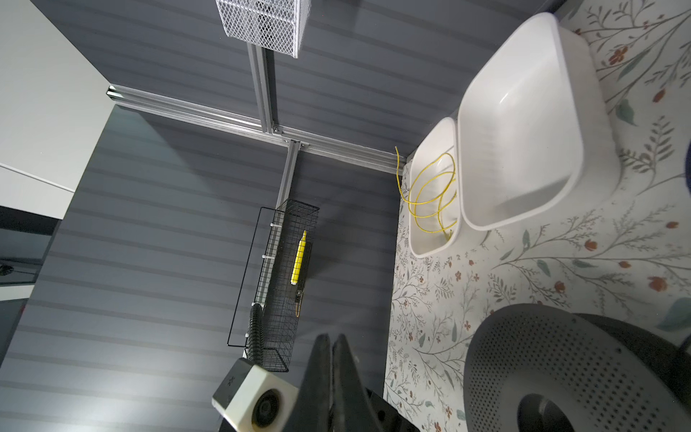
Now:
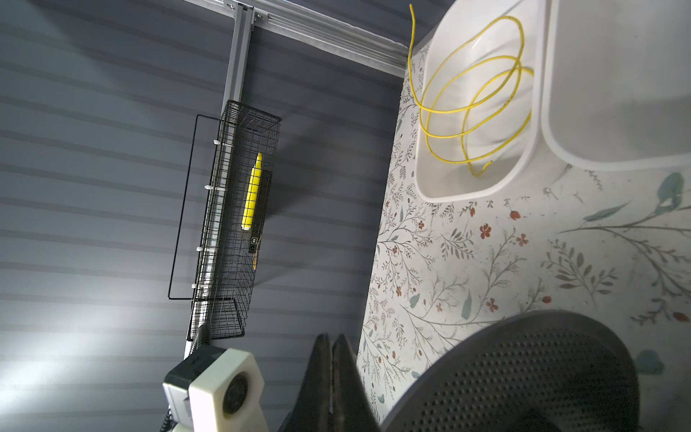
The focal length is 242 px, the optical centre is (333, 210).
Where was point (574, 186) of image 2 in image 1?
[493, 241]
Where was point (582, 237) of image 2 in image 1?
[501, 269]
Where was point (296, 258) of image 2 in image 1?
[325, 315]
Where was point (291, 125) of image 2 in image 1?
[324, 211]
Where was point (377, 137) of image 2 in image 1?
[386, 218]
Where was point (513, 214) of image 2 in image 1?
[470, 262]
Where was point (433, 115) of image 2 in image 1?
[417, 205]
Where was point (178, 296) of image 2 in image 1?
[235, 344]
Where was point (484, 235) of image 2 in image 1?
[458, 279]
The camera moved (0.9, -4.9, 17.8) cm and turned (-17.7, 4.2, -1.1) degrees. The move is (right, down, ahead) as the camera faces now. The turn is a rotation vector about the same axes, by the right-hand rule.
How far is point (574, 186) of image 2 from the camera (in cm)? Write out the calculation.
Same point in image 1: (493, 241)
Lens distortion: small
Corrected for the turn = (493, 241) rotated by (17.7, -4.2, 1.1) degrees = (470, 169)
Shift in x = 470 - 574 = -104 px
Pixels from centre = 470 - 333 = 137 px
Depth = (focal length × move right - pixels from centre × move ahead) / shift = (242 × 0.9 - 137 × 17.8) / (-104) = (217.8 - 2438.6) / (-104) = -2220.8 / (-104) = 21.4 cm
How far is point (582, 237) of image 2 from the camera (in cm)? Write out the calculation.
Same point in image 1: (501, 269)
Lens distortion: small
Corrected for the turn = (501, 269) rotated by (17.7, -4.2, 1.1) degrees = (471, 195)
Shift in x = 471 - 582 = -111 px
Pixels from centre = 471 - 333 = 138 px
Depth = (focal length × move right - pixels from centre × move ahead) / shift = (242 × 0.9 - 138 × 17.8) / (-111) = (217.8 - 2456.4) / (-111) = -2238.6 / (-111) = 20.2 cm
